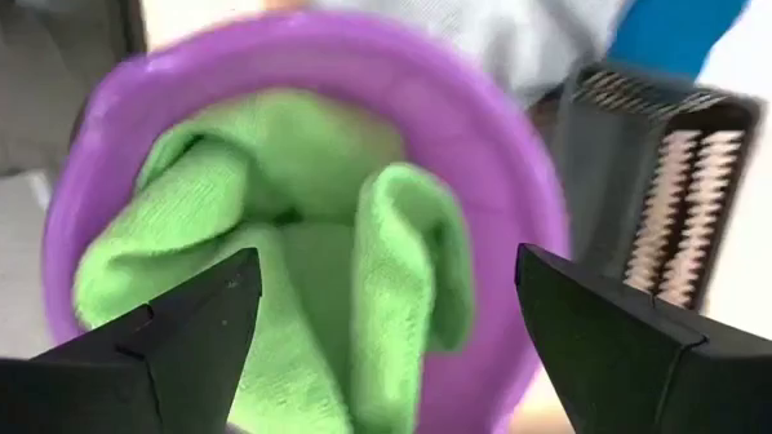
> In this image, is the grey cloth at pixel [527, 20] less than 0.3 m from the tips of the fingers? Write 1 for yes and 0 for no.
1
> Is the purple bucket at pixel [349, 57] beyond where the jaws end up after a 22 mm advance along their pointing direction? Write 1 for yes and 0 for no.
1
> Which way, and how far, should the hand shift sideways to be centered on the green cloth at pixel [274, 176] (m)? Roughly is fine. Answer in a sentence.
I need to move sideways to line up with the green cloth at pixel [274, 176], and the move is 0.04 m to the left.
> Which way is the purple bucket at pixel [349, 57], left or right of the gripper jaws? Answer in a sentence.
For alignment with the purple bucket at pixel [349, 57], the direction of travel is left.
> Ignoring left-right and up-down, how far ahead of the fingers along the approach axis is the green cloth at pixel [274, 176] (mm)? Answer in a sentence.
For the fingertips to be even with the green cloth at pixel [274, 176], the arm must advance 67 mm.
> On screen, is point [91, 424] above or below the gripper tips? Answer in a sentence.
Point [91, 424] appears below the gripper tips in the photo.
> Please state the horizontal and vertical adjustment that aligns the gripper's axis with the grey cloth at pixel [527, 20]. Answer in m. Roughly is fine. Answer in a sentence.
The in-plane displacement from the gripper axis to the grey cloth at pixel [527, 20] amounts to 0.09 m to the right and 0.07 m up.
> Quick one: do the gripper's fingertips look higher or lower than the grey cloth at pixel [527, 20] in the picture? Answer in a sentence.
The gripper's fingertips are lower in the picture.
